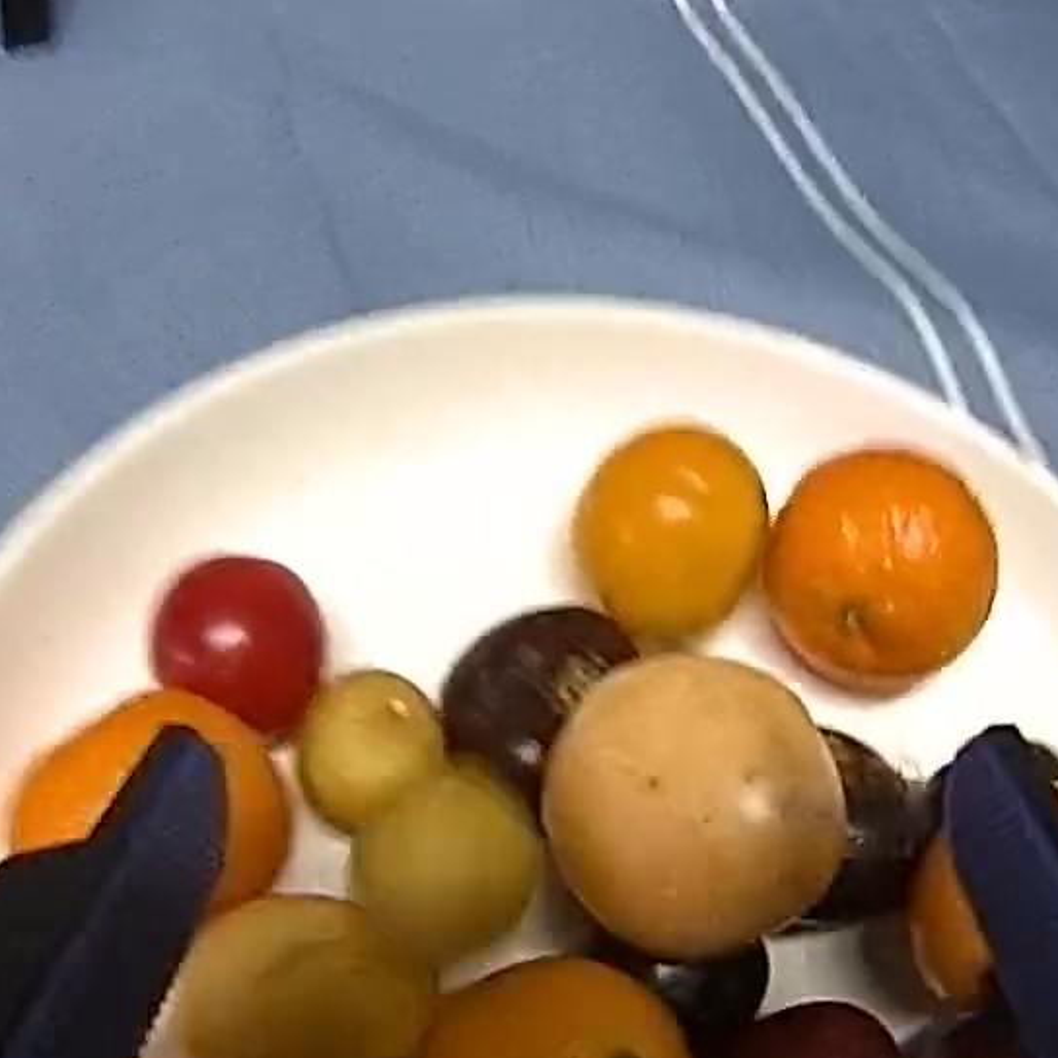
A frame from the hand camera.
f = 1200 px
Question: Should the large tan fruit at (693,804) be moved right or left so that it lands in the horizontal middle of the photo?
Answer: Left.

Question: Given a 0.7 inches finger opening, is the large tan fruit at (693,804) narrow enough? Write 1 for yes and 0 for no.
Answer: 0

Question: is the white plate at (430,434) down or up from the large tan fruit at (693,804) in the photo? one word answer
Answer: Up.

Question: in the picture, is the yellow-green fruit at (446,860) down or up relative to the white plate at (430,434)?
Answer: Down.

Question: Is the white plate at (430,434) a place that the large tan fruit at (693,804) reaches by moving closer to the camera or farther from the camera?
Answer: Farther.

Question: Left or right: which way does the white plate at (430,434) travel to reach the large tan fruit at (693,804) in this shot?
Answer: Right.

